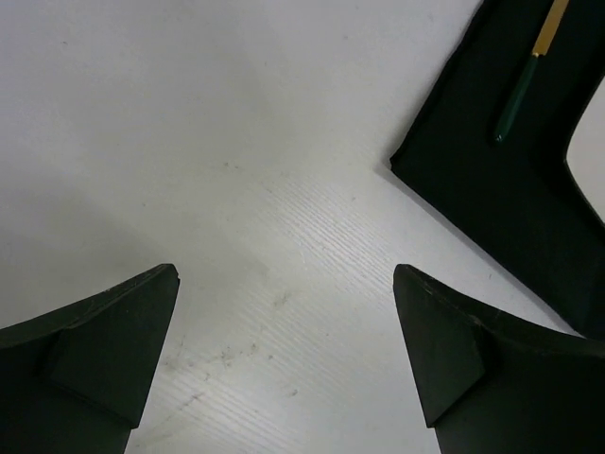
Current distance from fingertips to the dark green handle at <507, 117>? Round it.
23 cm

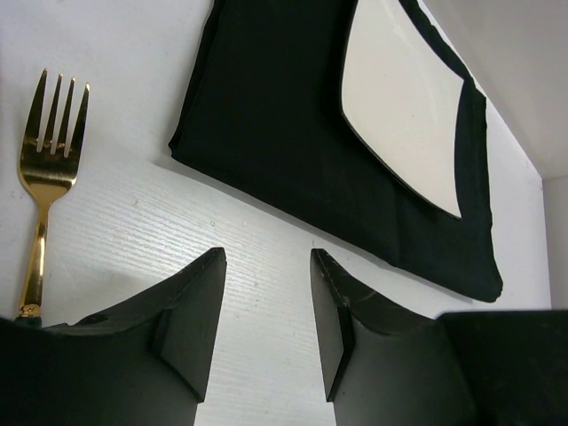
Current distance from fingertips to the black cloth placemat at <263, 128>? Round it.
12 cm

